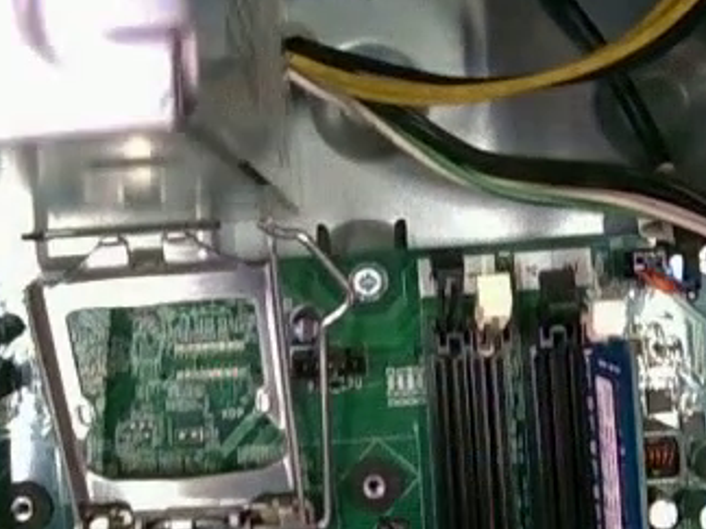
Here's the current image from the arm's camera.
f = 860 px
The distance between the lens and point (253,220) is 181 mm.
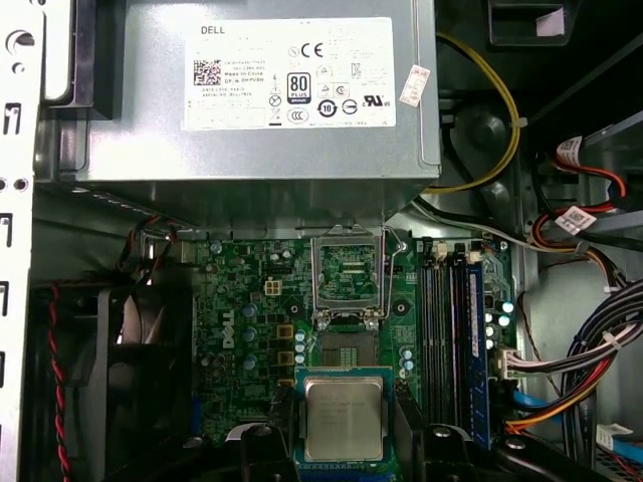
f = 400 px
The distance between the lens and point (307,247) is 285 mm.
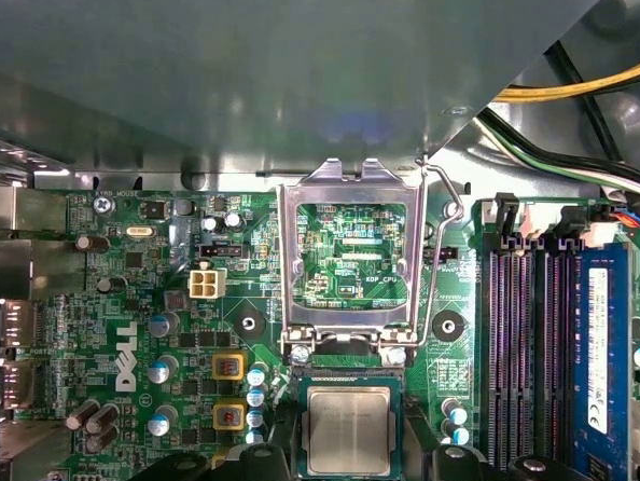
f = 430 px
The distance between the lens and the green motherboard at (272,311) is 161 mm.
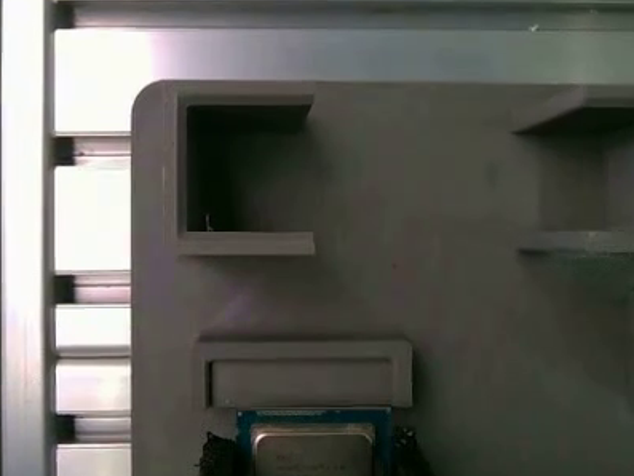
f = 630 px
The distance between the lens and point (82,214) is 178 mm.
